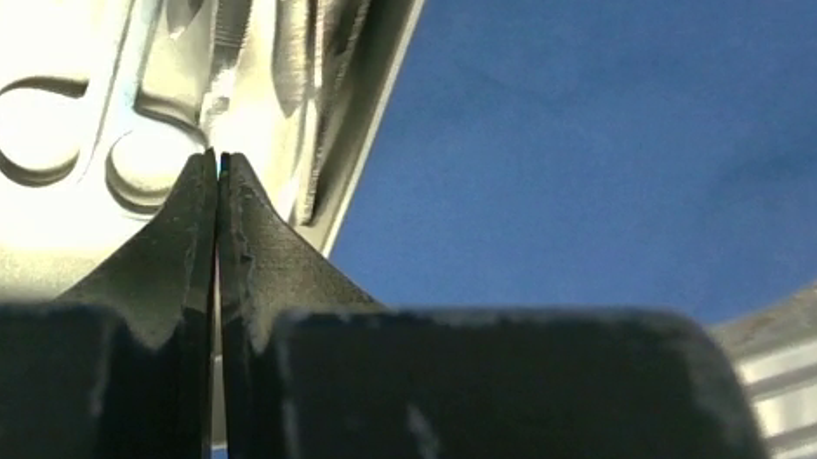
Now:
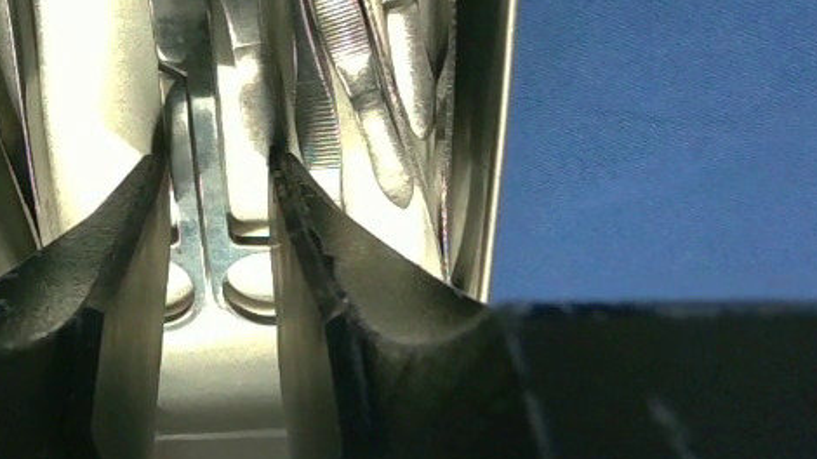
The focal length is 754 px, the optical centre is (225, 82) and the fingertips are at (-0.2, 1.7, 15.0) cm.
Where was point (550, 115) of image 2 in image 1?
[424, 59]
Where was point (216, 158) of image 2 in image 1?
[146, 19]
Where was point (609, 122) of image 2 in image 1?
[465, 78]
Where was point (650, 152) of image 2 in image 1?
[487, 113]
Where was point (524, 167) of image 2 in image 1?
[397, 104]
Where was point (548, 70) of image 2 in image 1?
[435, 17]
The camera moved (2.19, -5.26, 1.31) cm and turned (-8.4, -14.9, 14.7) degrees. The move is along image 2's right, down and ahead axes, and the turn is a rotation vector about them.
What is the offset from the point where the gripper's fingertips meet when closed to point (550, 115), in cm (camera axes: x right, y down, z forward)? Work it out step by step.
Same point in image 1: (424, 59)
Lens distortion: small
With the camera's turn undone = (424, 59) rotated by (8.4, 14.9, -14.7) degrees = (630, -146)
Disparity in y = -146 − 115 = -261 px
Pixels from centre = -146 − 82 = -228 px
Depth = (focal length × move down − pixels from centre × move ahead) ÷ disparity = (754 × (-5.26) − (-228) × 1.31) ÷ (-261) = (-3966.04 − (-298.68)) ÷ (-261) = -3667.36 ÷ (-261) = 14.1 cm
Right of the camera = (x − centre x) × depth ÷ focal length = (550 − 225) × 14.1 ÷ 754 = 6.1 cm
Down from the camera = (y − centre y) × depth ÷ focal length = (115 − 82) × 14.1 ÷ 754 = 0.6 cm
From the fingertips = (right, down, depth) − fingertips = (6.1, 0.6, 14.1) − (-0.2, 1.7, 15.0) = (6.3, -1.1, -0.9) cm
If I closed now, would that point be between the fingertips? no
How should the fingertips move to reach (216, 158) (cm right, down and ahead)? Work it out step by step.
Same point in image 1: (146, 19)
Lens distortion: small
With the camera's turn undone = (146, 19) rotated by (8.4, 14.9, -14.7) degrees = (314, -97)
Disparity in y = -97 − 158 = -255 px
Pixels from centre = -97 − 82 = -179 px
Depth = (focal length × move down − pixels from centre × move ahead) ÷ disparity = (754 × (-5.26) − (-179) × 1.31) ÷ (-255) = (-3966.04 − (-234.49)) ÷ (-255) = -3731.55 ÷ (-255) = 14.6 cm
Right of the camera = (x − centre x) × depth ÷ focal length = (216 − 225) × 14.6 ÷ 754 = -0.2 cm
Down from the camera = (y − centre y) × depth ÷ focal length = (158 − 82) × 14.6 ÷ 754 = 1.5 cm
From the fingertips = (right, down, depth) − fingertips = (-0.2, 1.5, 14.6) − (-0.2, 1.7, 15.0) = (0.0, -0.2, -0.4) cm
If I closed now, would that point be between the fingertips? yes
